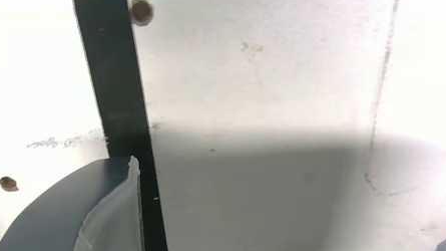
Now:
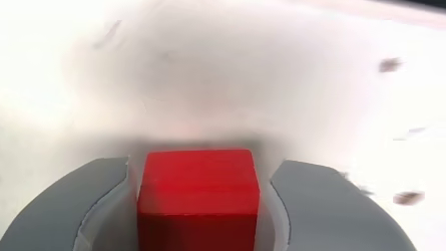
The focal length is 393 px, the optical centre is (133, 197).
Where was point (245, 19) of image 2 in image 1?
out of view
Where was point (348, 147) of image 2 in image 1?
out of view
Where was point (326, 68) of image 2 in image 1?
out of view
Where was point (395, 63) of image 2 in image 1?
out of view
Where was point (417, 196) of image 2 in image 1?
out of view
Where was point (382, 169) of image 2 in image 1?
out of view
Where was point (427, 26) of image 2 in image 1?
out of view
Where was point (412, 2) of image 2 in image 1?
out of view
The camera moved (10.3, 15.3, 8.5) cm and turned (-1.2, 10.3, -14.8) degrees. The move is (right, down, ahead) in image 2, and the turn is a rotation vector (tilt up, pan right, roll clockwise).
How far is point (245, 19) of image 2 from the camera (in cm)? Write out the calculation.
In image 1: out of view, so can't triangulate
Depth ≈ 15.0 cm
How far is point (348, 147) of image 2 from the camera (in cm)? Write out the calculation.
In image 1: out of view, so can't triangulate
Depth ≈ 17.6 cm
